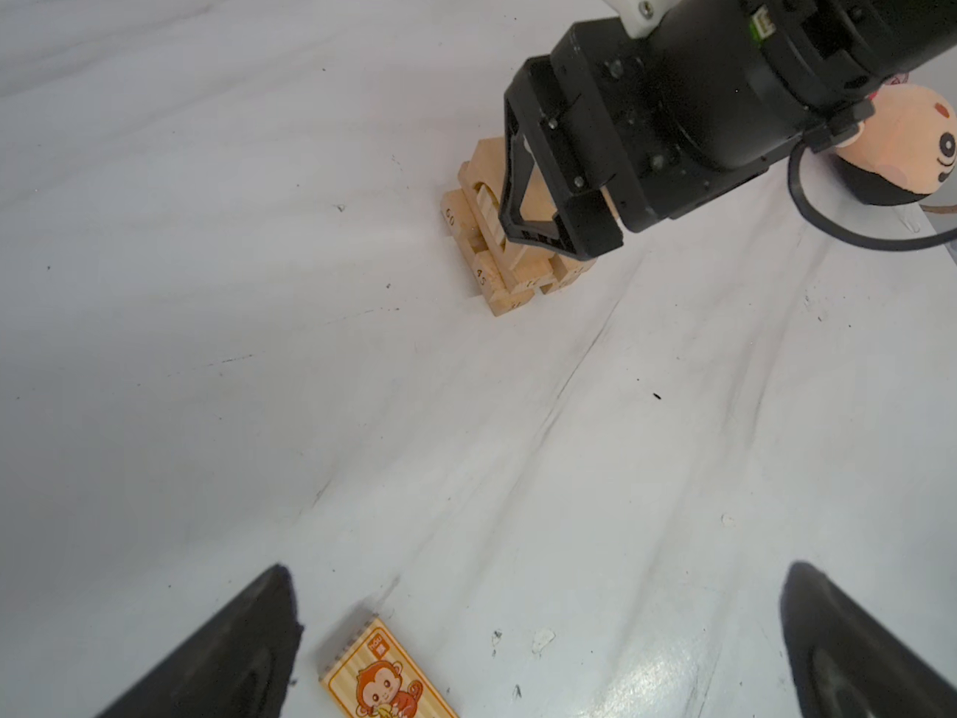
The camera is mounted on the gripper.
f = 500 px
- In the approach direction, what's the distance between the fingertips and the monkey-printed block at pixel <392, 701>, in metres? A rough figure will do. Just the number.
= 0.05
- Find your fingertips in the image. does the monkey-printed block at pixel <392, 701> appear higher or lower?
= lower
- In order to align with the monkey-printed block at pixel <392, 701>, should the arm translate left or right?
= left
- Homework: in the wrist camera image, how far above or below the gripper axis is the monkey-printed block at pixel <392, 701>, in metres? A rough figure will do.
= 0.14 down
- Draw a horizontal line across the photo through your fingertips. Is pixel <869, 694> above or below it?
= below
